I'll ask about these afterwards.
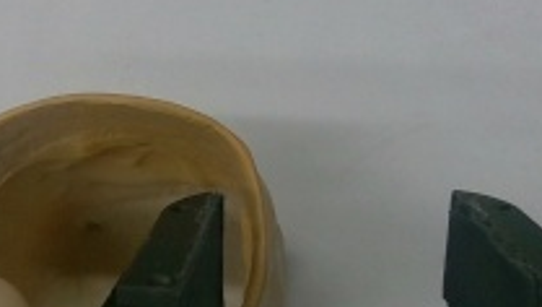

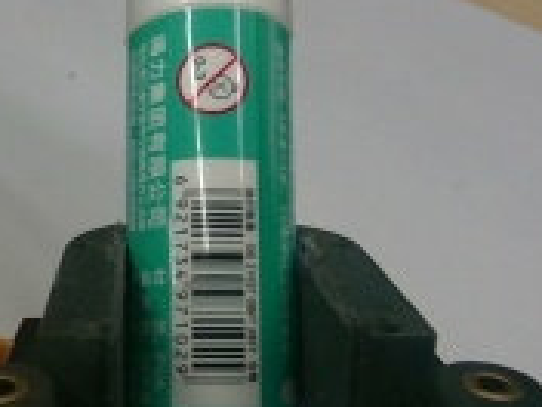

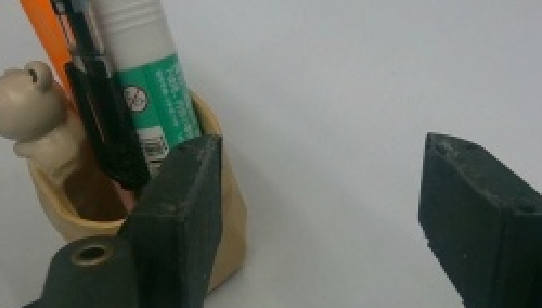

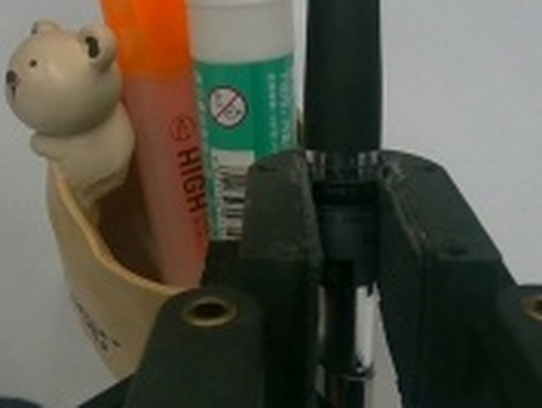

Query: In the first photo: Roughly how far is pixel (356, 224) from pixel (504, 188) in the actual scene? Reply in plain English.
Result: Roughly 2.0 inches in a straight line.
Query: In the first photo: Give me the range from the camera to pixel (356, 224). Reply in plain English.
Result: Roughly 7.3 inches.
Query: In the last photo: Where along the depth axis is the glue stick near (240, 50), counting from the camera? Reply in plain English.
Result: Roughly 6.0 inches.
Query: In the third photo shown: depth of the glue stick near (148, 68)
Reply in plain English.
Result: The camera is 6.4 inches from the glue stick near (148, 68).
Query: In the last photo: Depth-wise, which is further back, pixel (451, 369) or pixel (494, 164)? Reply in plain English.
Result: Probably pixel (494, 164).
